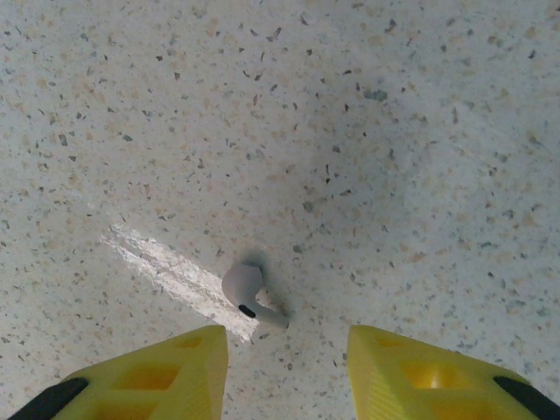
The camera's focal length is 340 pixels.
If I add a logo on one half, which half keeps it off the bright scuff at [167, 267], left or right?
right
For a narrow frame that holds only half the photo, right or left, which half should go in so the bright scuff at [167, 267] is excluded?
right
